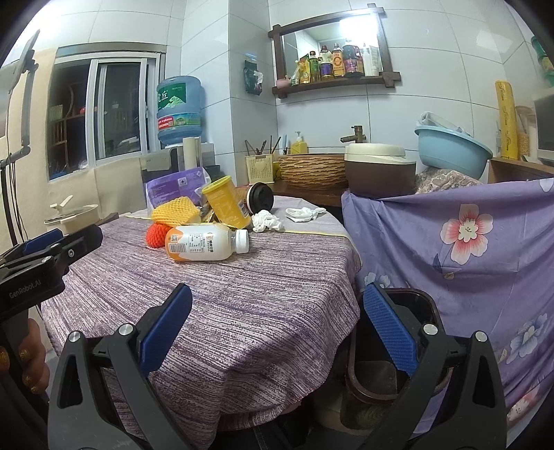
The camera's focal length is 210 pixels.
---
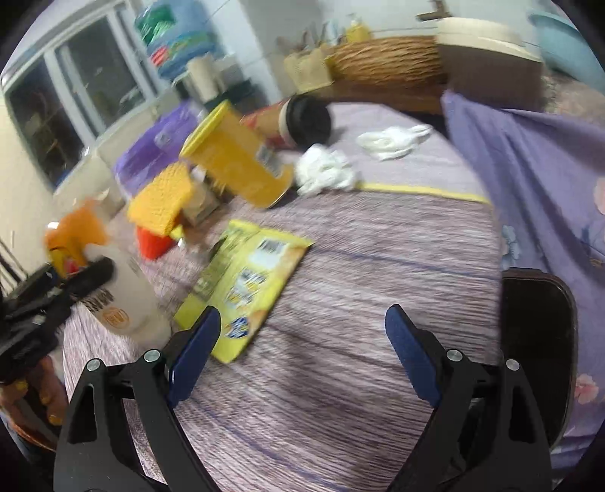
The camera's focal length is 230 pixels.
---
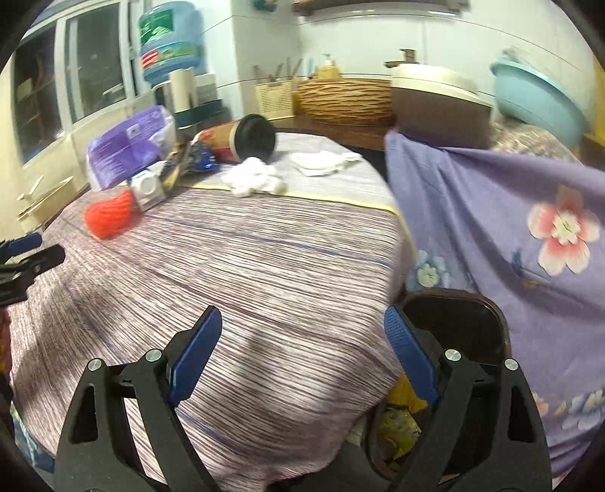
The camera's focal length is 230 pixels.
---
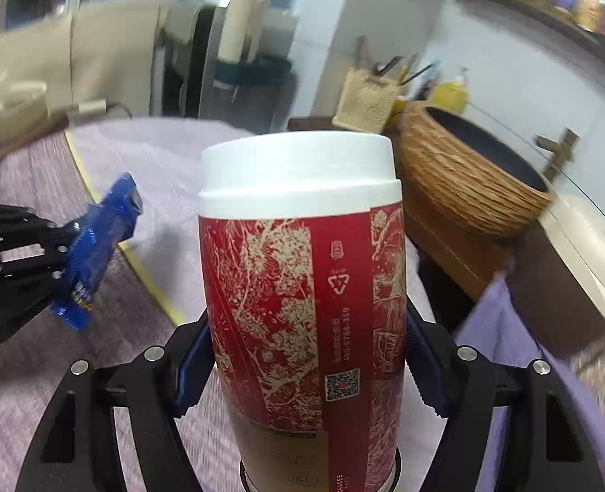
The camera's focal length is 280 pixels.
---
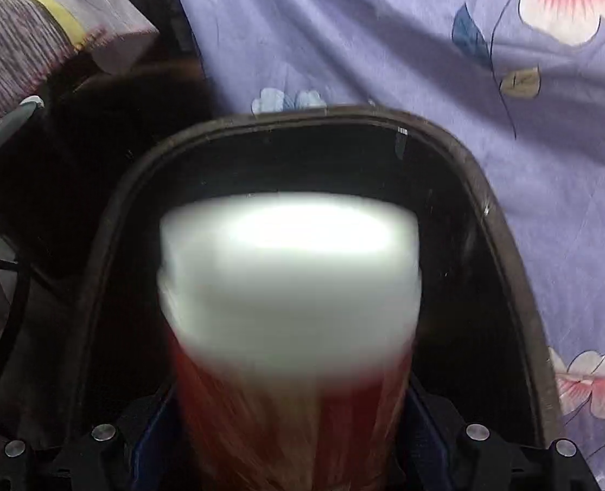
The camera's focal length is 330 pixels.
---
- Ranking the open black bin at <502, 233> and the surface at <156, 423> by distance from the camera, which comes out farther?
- The open black bin at <502, 233>
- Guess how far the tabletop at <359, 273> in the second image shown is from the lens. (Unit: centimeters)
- 17 centimetres
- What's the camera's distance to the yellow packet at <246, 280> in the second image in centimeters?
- 19 centimetres
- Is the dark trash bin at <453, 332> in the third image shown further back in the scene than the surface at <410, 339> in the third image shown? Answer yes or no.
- Yes
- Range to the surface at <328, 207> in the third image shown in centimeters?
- 25 centimetres
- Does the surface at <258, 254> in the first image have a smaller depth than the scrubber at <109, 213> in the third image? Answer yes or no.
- No
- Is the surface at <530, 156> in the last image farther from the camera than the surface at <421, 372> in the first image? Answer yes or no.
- Yes
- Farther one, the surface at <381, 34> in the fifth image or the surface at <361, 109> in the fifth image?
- The surface at <381, 34> in the fifth image
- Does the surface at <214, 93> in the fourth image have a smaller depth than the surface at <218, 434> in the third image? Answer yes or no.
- No
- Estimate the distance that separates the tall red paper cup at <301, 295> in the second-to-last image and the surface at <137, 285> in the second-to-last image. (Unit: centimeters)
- 25 centimetres
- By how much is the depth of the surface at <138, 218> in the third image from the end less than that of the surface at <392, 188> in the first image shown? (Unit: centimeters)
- 33 centimetres
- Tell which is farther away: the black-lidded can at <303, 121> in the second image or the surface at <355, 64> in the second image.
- The surface at <355, 64> in the second image
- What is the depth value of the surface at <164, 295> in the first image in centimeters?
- 26 centimetres
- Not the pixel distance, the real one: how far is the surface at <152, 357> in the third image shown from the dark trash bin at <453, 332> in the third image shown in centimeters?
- 47 centimetres
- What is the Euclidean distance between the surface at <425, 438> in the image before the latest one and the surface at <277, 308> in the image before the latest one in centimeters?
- 25 centimetres
